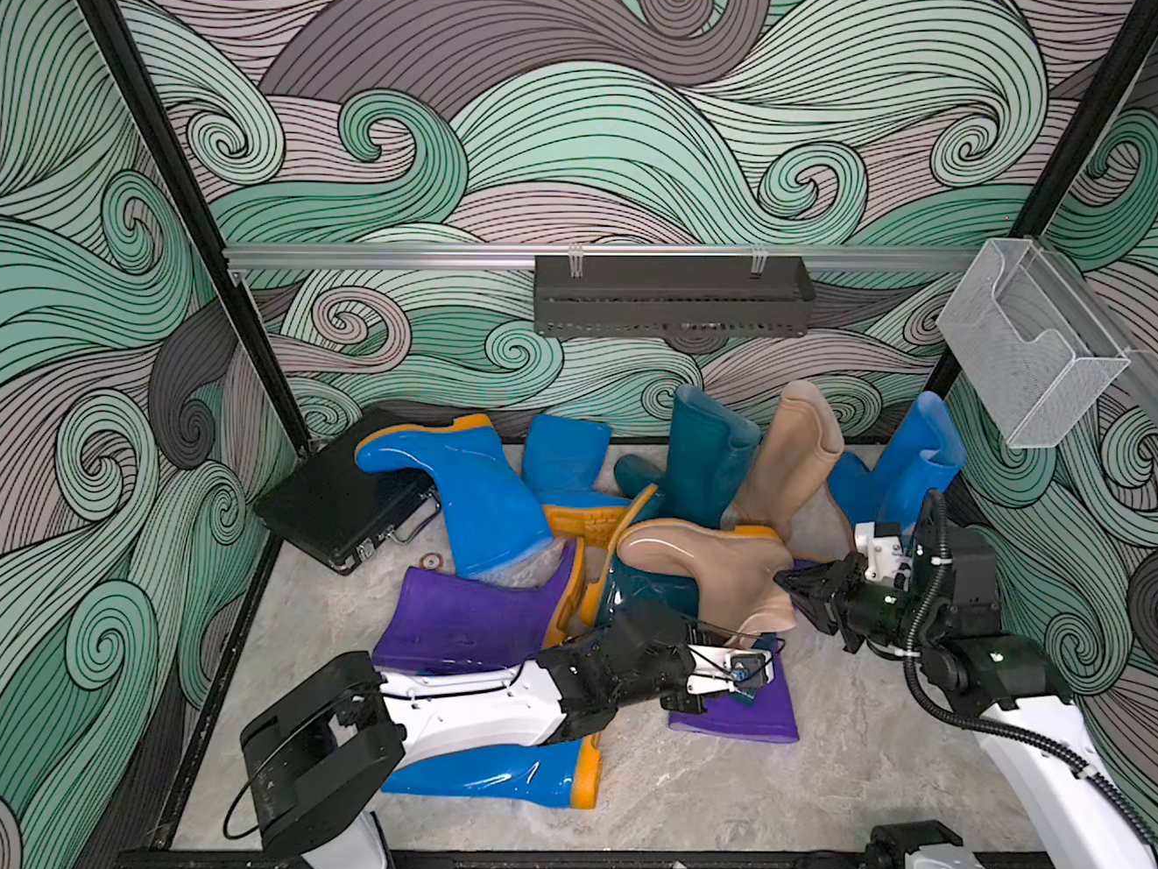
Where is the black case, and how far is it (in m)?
(343, 512), 1.081 m
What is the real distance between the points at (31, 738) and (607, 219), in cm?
94.1
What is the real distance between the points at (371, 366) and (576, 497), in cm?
45.3
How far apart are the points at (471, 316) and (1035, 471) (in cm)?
90.7
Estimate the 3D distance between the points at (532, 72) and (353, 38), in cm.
21.9
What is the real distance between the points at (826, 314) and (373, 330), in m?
0.769
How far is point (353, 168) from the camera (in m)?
0.874
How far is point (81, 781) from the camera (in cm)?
72.5
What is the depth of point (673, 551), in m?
0.892
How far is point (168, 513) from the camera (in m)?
0.882
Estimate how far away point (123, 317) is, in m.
0.789
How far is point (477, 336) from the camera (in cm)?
111.3
